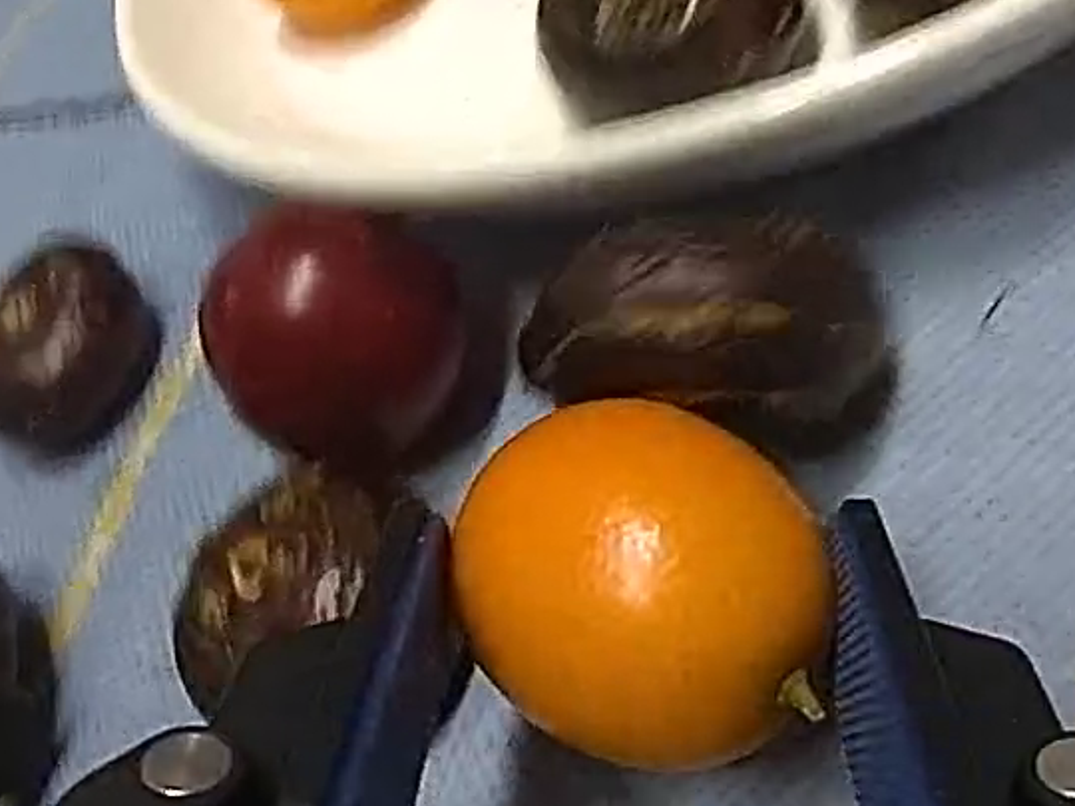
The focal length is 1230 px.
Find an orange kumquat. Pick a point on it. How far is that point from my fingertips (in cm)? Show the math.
Where the fingertips would meet: at (648, 565), depth ≈ 12.9 cm
Orange kumquat: at (644, 584), depth ≈ 11.2 cm
Forward = object depth - fingertip depth = 11.2 - 12.9 = -1.7 cm
Right of the fingertips ≈ -0.1 cm
Down from the fingertips ≈ -0.3 cm
Straight-line distance = √(forward² + right² + down²) = √((-1.7)² + (-0.1)² + (-0.3)²) = 1.7 cm
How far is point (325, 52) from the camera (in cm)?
23.8
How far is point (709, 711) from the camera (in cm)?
10.8
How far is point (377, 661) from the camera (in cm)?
9.2
